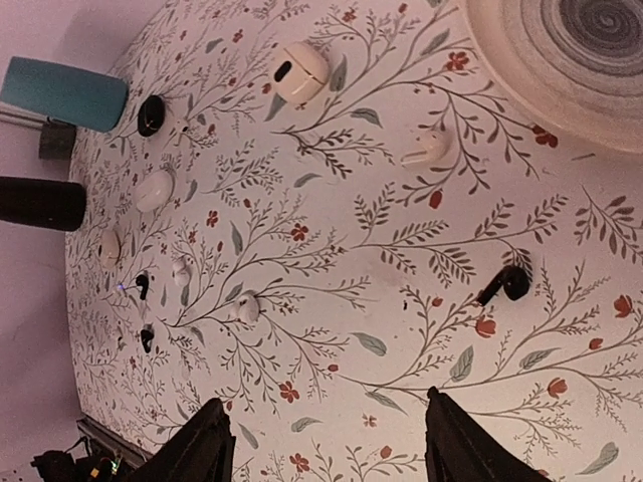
Query: Estimate how far from the lens the spot at [252, 79] is. I need it in millimeters.
Result: 296 mm.
Query: Estimate how far from the lens the spot at [72, 147] is. I need it in millimeters.
Result: 662 mm.
Query: Estimate how far from the lens the spot at [118, 442] is. I need it in millimeters.
Result: 438 mm.
